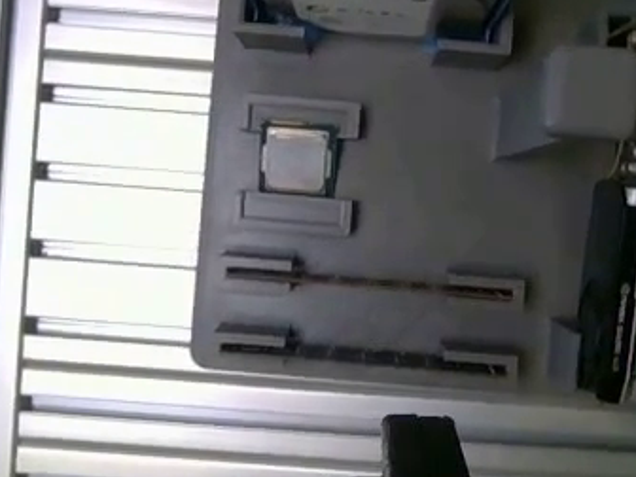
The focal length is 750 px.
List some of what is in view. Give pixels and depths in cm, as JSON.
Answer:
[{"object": "ram", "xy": [375, 282], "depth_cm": 36.9}]

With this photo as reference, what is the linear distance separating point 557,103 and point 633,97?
24 mm

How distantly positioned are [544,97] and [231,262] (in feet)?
0.58

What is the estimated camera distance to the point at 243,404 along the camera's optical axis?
38.6 cm

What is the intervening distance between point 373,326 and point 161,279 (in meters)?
0.11

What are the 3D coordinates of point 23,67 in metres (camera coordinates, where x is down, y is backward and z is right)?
(-0.086, -0.382, -0.148)

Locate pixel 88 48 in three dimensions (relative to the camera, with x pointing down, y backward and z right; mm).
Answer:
(-96, -380, -116)

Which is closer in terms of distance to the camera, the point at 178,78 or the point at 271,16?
the point at 271,16

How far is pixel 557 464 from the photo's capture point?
14.85 inches

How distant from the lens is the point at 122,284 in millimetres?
385

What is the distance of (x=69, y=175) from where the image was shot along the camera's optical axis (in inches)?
15.15

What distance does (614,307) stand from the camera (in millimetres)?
296

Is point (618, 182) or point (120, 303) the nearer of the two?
point (618, 182)

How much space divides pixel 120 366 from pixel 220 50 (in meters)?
0.17

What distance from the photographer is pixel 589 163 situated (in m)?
0.36

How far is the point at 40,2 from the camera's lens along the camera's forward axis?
37.9 centimetres

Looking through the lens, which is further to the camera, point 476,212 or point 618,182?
point 476,212

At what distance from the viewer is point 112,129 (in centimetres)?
38.1
